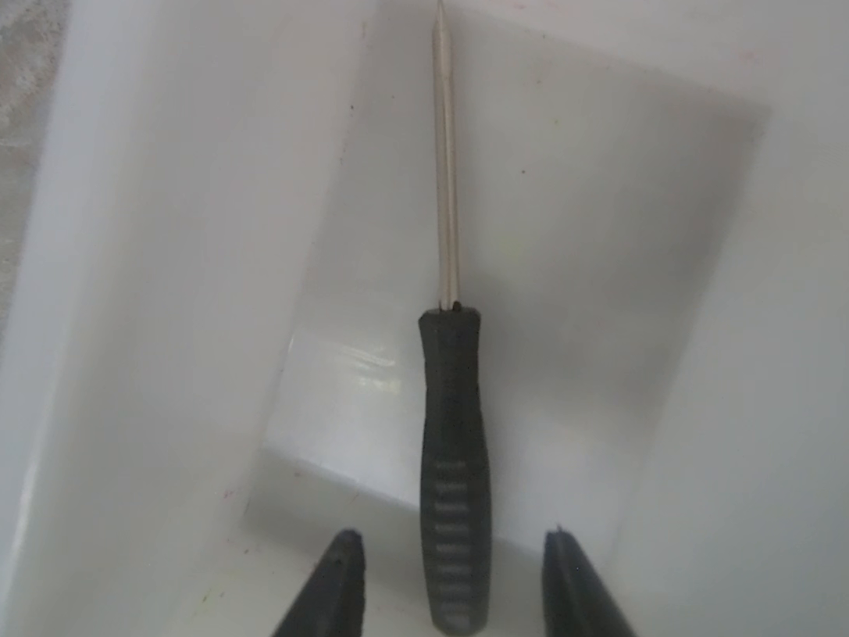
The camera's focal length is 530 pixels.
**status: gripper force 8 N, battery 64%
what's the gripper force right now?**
the gripper force is 8 N.

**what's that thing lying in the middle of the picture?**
a screwdriver

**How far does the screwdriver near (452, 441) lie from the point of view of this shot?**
13.5 centimetres, roughly.

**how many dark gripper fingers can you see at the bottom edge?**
two

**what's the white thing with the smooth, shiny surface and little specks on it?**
it's a white plastic container, like a bin or tray.

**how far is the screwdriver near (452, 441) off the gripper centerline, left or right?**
0.7 centimetres to the left to line up with the screwdriver near (452, 441).

